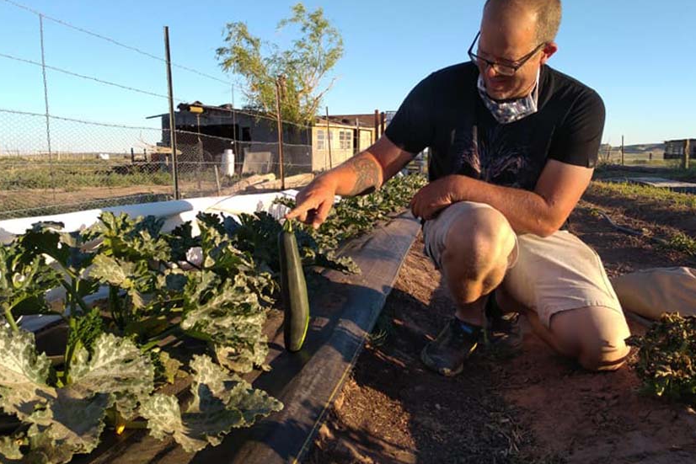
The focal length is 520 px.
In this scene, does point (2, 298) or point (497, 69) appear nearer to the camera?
point (2, 298)

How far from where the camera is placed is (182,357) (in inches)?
77.8

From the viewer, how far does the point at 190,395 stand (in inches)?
67.6

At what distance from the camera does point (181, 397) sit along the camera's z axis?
5.78 feet

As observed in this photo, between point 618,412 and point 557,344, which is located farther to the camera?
point 557,344

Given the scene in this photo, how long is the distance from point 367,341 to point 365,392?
38 centimetres

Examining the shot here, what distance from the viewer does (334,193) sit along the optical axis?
95.7 inches

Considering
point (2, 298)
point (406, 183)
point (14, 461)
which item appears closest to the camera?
point (14, 461)

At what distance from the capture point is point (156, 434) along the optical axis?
4.42 feet

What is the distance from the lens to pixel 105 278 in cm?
163

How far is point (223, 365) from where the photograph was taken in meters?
1.95

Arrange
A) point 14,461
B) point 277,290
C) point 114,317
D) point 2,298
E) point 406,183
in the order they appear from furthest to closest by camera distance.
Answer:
point 406,183 > point 277,290 > point 114,317 > point 2,298 > point 14,461

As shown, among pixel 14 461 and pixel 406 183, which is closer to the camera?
pixel 14 461

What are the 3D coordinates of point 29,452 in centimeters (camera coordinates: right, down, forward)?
(-79, 55, 129)

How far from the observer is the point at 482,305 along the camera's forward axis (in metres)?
2.71

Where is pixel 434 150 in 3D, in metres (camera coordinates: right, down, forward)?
(0.49, -0.47, 2.95)

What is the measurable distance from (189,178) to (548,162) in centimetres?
1763

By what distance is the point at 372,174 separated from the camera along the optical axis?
9.17 ft

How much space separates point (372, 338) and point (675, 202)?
11.0 metres

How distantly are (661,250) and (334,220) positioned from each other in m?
4.20

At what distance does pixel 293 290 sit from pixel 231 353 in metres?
0.33

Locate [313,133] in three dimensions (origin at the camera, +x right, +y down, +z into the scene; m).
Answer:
(-1.85, -5.23, 27.26)

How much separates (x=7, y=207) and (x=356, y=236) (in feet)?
26.9
